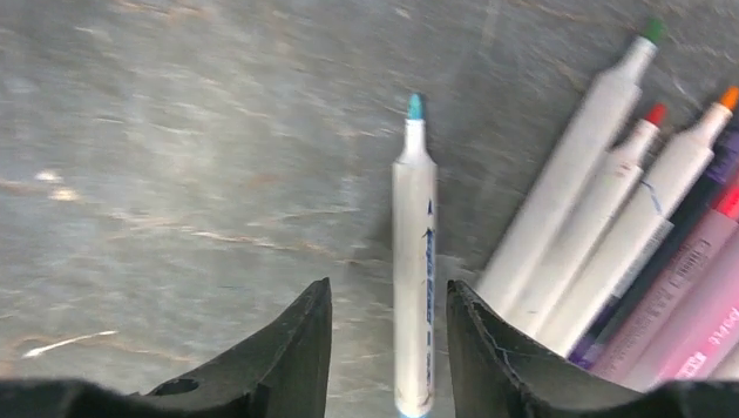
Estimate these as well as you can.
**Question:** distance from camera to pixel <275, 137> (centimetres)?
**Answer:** 16.2 centimetres.

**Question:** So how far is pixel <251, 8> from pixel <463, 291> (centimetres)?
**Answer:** 10.3 centimetres.

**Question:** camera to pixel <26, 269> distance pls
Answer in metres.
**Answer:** 0.174 metres.

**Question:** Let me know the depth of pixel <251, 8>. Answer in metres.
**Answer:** 0.154 metres.

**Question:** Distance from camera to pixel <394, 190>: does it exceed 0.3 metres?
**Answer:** Nope.

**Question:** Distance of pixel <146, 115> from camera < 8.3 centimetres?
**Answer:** Nope.

